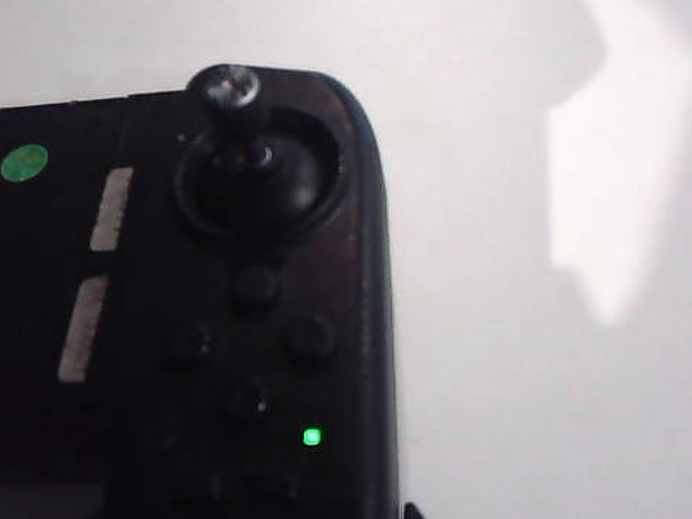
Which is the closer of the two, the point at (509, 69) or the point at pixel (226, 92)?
the point at pixel (226, 92)
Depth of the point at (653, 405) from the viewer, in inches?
5.1 inches
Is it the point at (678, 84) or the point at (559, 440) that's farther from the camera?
the point at (678, 84)
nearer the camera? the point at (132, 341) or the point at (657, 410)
the point at (132, 341)
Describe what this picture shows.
A black handheld controller with a joystick, several round buttons and a small lit green light lies on a pale surface, with a bright patch of light to the right.
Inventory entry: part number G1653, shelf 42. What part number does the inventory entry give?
G1653
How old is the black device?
Can't tell from the photo.
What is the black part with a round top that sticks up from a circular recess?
It is a joystick.
